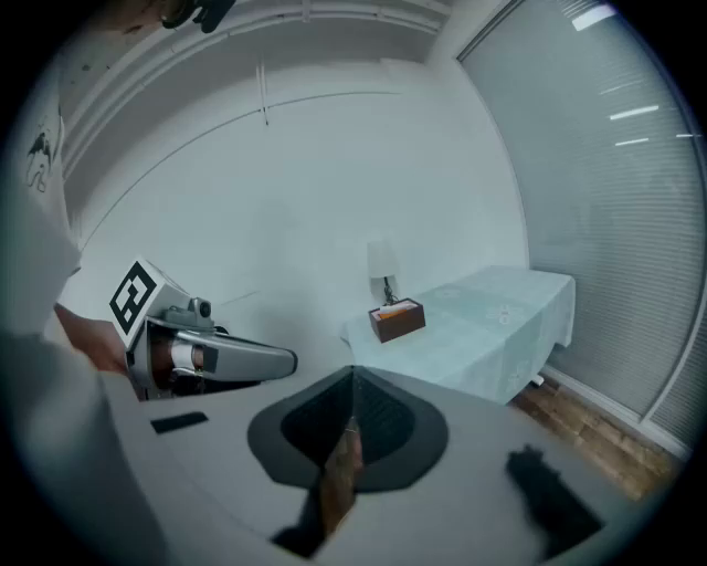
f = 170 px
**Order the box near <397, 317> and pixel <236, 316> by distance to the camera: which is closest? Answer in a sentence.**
Pretty sure it's the box near <397, 317>.

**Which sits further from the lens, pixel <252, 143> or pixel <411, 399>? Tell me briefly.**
Pixel <252, 143>.

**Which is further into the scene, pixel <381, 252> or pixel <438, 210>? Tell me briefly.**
Pixel <438, 210>.

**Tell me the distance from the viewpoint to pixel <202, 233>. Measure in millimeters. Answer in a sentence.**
I'd estimate 720 millimeters.

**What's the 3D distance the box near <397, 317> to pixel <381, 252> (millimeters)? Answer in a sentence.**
It's about 305 millimeters.

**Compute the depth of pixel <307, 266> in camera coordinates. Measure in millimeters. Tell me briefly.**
Around 852 millimeters.

